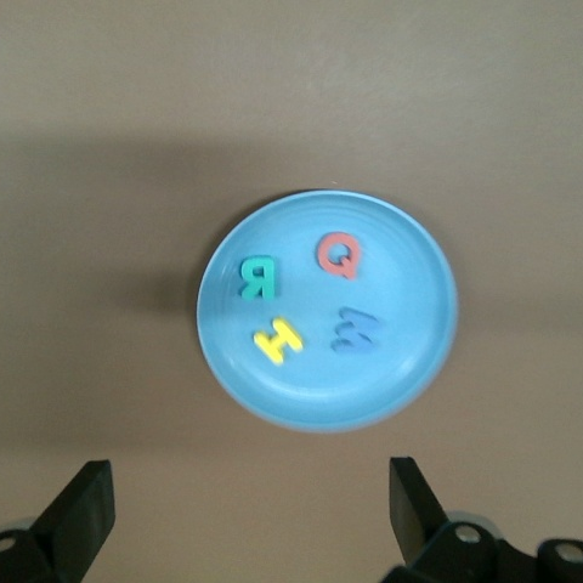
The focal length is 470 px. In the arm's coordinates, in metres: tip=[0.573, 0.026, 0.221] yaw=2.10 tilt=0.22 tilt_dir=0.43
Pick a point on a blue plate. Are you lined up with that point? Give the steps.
Blue plate: pixel (403, 352)
Spot straight below the gripper: (272, 278)
Offset right in the image: about 0.108 m
Offset up in the image: about -0.064 m
Image right, in the arm's axes = (cos(yaw), sin(yaw)) = (cos(2.10), sin(2.10)) = (-0.505, 0.863)
Image up, in the arm's axes = (-sin(yaw), cos(yaw)) = (-0.863, -0.505)
Move = offset right * image right + offset up * image up = 0.108 * (-0.505, 0.863) + (-0.064) * (-0.863, -0.505) = (0.001, 0.126) m
Goal = tip + move = (0.573, 0.026) + (0.001, 0.126) = (0.574, 0.152) m
Length of the move = sqrt(0.001^2 + 0.126^2) = 0.126 m
Lined up (within 0.02 m)? 0.126 >= 0.02, so no
